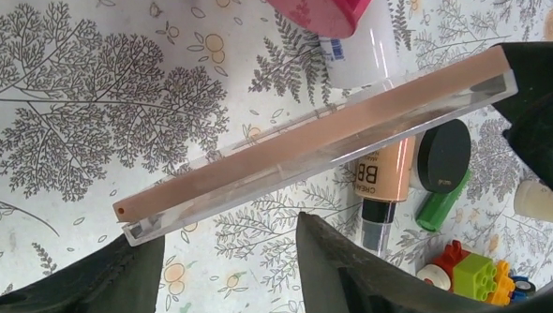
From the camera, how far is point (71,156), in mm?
About 185mm
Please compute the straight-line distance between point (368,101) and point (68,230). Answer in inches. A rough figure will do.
About 6in
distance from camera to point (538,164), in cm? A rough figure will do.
About 8cm
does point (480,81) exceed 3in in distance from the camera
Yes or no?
Yes
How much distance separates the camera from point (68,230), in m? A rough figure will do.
About 0.19m
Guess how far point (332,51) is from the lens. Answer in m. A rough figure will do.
About 0.25m
